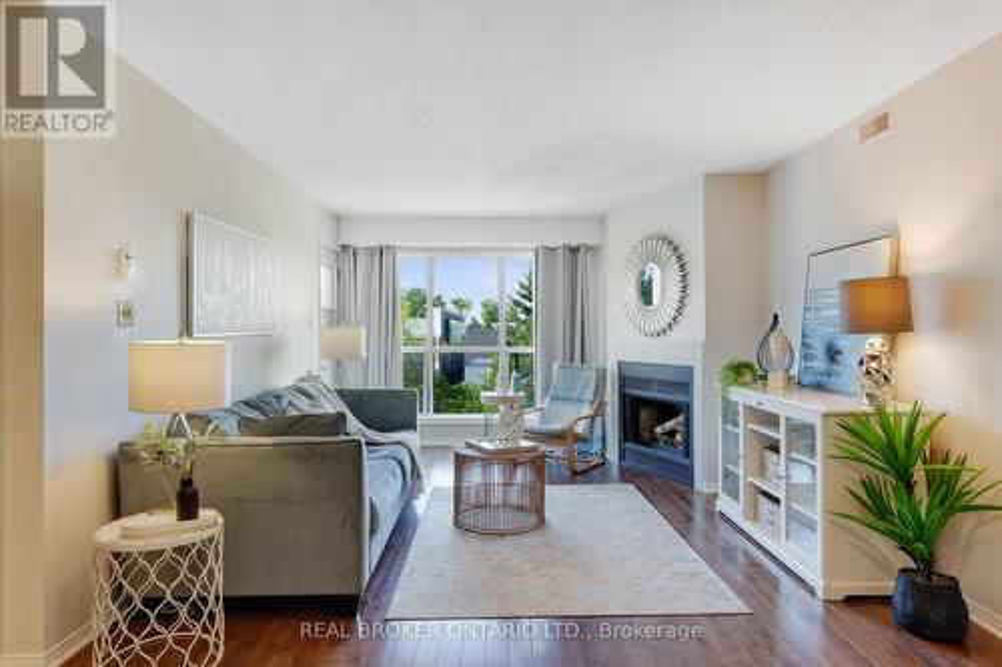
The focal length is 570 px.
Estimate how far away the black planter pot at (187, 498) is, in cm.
220.7
